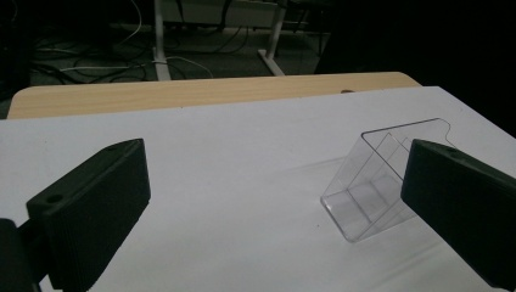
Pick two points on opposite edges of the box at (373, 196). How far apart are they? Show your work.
Physical size ≈ 14.7 cm
Edges: (347, 238), (422, 120)
Apparent size = √((422 - 347)² + (238 - 120)²) = 140 px
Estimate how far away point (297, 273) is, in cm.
24.1
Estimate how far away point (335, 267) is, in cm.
25.2
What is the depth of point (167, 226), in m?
0.247
